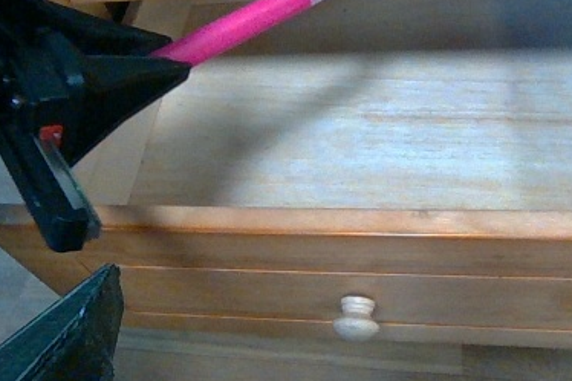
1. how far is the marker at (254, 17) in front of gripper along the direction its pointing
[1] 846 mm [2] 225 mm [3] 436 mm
[2]
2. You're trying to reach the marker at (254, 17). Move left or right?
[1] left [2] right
[1]
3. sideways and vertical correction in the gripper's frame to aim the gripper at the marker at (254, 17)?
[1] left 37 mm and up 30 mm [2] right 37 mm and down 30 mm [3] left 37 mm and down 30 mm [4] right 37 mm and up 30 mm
[3]
